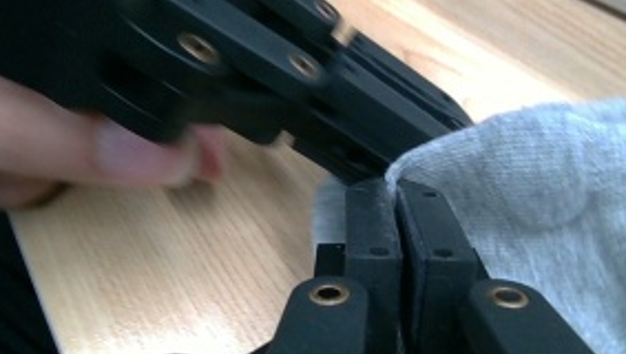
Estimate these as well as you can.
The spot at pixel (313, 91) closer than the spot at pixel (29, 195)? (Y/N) Y.
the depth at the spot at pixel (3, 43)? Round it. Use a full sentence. The distance between the lens and the spot at pixel (3, 43) is 8 centimetres.
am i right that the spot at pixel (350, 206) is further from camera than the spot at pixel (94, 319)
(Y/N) N.
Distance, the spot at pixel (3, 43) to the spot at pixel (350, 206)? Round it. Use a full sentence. The direct distance between the spot at pixel (3, 43) and the spot at pixel (350, 206) works out to 6 centimetres.
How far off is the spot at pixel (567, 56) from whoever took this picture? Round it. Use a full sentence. The range from the camera to the spot at pixel (567, 56) is 16 centimetres.
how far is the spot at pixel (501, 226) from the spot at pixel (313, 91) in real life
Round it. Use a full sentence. distance from the spot at pixel (313, 91) to the spot at pixel (501, 226) is roughly 5 centimetres
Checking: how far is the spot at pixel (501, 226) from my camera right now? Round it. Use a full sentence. Looking through the camera, the spot at pixel (501, 226) is about 10 centimetres away.
